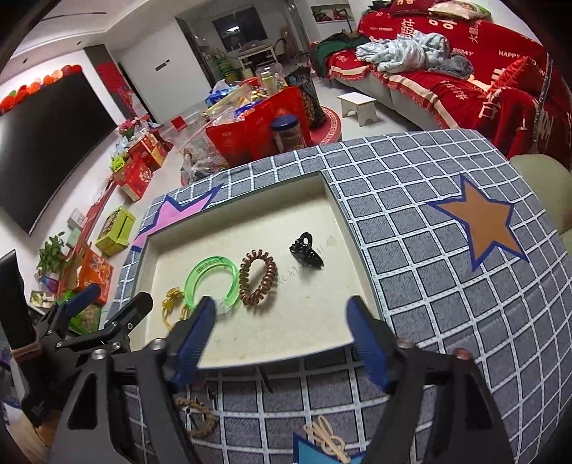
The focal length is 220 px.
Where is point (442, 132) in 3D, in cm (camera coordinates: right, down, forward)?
(31.2, -21.4, 29.5)

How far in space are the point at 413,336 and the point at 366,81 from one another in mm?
1782

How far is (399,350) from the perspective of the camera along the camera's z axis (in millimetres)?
67

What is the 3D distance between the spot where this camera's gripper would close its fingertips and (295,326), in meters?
0.083

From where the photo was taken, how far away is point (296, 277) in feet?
0.754

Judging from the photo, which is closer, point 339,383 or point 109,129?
point 339,383

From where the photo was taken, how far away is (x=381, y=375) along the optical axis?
0.210ft

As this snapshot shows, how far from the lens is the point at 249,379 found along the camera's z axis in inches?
7.17

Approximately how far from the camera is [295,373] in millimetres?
175

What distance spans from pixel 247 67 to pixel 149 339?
19.247 ft

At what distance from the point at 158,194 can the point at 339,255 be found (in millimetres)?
1964

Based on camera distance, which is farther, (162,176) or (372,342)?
(162,176)

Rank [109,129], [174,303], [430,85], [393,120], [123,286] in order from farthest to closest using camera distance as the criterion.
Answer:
[109,129] > [393,120] > [430,85] > [123,286] > [174,303]

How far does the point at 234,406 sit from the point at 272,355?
0.068 metres

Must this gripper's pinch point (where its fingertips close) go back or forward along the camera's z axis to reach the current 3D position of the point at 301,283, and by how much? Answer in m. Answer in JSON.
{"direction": "forward", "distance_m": 0.094}

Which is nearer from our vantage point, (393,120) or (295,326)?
(295,326)

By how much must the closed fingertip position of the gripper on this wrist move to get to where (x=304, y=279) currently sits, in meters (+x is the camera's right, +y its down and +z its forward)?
(0.024, 0.000, 0.097)

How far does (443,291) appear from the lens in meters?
0.169

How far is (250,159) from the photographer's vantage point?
0.676 metres

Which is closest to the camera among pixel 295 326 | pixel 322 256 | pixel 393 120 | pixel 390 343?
pixel 390 343

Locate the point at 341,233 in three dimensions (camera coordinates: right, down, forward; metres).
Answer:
(0.071, -0.012, 0.247)

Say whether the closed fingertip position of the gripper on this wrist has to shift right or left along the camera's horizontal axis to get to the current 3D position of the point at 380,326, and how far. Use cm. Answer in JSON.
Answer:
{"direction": "right", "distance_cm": 4.1}

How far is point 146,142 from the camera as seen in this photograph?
77.34 inches

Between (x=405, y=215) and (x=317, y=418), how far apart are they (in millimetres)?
238

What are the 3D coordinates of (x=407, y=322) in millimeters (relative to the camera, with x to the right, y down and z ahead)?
(117, 72, 168)

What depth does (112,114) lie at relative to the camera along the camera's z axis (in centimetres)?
194.2

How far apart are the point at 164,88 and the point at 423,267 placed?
197.59 inches
